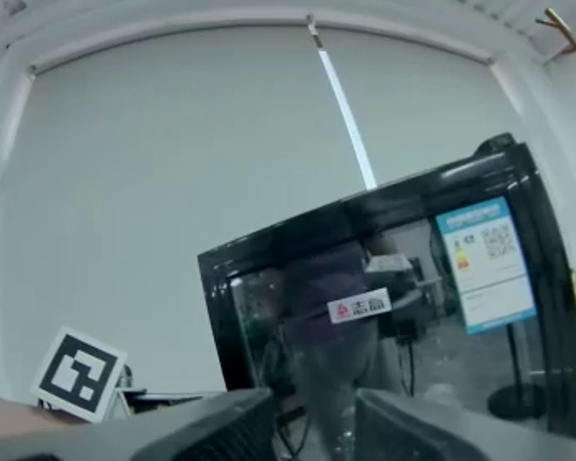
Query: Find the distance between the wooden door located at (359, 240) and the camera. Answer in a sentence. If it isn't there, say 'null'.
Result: null
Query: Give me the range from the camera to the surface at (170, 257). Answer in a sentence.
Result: The camera sees the surface at (170, 257) at a depth of 910 mm.
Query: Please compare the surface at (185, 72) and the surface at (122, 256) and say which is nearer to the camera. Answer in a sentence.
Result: Between the surface at (185, 72) and the surface at (122, 256), the one that comes first in depth is the surface at (122, 256).
